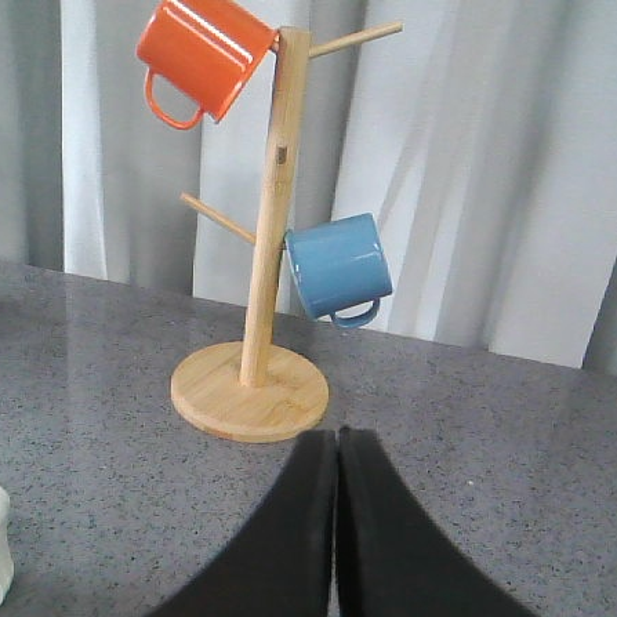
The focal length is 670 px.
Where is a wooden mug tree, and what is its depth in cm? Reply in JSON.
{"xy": [249, 389], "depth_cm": 55.6}
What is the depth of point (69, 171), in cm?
66.7
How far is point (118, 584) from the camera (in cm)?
39.1
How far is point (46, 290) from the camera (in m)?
0.667
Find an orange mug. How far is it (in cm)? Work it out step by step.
Position in the image: (206, 44)
Endpoints: (146, 26), (240, 89)
Apparent span = √((240 - 146)² + (89 - 26)²) = 113 px
Real span ≈ 7.3 cm
Depth = focal length · real span / apparent span = 670 · 7.3 / 113 = 43.3 cm
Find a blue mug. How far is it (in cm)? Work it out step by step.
Position in the image: (337, 261)
Endpoints: (295, 285), (387, 264)
Apparent span = √((387 - 295)² + (285 - 264)²) = 94 px
Real span ≈ 6.9 cm
Depth = focal length · real span / apparent span = 670 · 6.9 / 94 = 49.2 cm
